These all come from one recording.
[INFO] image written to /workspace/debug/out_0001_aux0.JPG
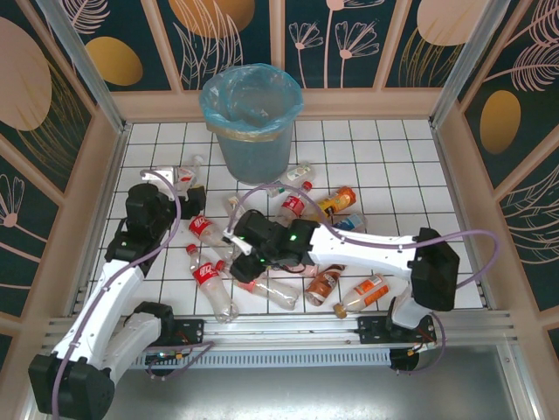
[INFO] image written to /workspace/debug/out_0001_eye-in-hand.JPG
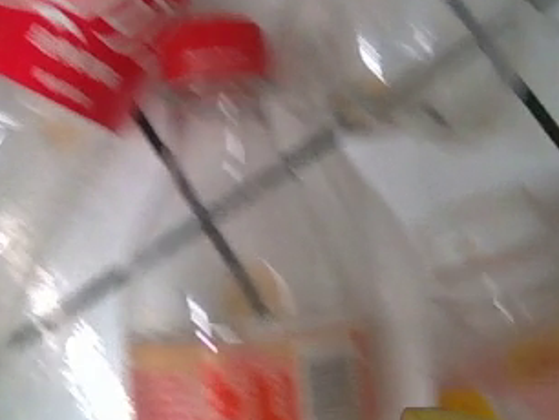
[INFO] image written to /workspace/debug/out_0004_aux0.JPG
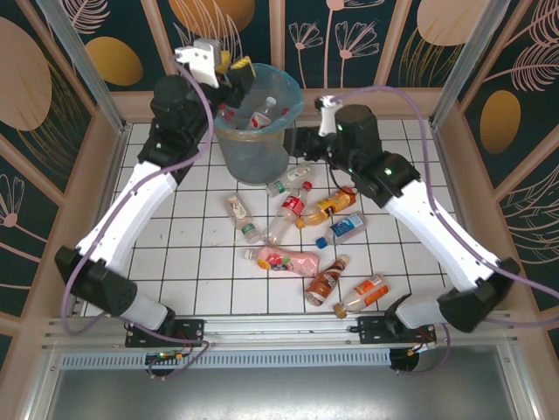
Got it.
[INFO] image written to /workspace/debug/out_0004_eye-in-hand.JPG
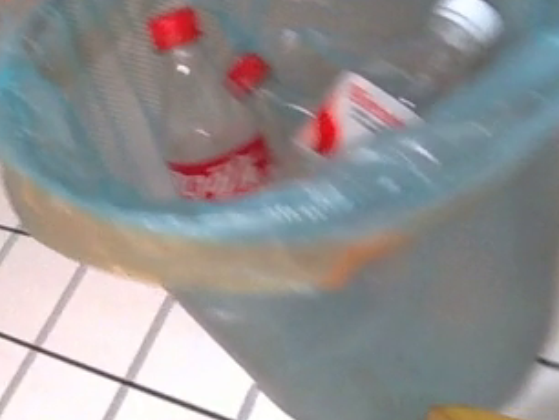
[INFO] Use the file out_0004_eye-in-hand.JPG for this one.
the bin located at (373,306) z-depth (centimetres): 30.9
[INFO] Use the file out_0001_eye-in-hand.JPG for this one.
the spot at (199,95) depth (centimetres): 19.8
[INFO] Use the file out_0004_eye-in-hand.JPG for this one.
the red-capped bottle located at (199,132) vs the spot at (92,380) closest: red-capped bottle located at (199,132)
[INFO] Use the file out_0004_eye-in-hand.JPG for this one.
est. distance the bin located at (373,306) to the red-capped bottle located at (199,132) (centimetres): 17.2
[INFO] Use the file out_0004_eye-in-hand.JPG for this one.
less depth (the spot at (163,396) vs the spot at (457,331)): spot at (457,331)
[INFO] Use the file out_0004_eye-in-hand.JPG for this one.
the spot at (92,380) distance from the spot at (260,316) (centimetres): 27.9
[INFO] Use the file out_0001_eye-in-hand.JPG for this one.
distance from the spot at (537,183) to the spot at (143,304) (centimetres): 12.3
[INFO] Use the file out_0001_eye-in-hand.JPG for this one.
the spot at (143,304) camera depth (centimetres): 22.7
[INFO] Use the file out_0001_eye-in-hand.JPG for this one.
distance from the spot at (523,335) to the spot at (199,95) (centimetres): 10.1
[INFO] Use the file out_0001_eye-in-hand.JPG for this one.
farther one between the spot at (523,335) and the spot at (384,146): spot at (384,146)
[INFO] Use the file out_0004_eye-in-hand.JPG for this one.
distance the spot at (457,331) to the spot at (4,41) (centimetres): 25.9
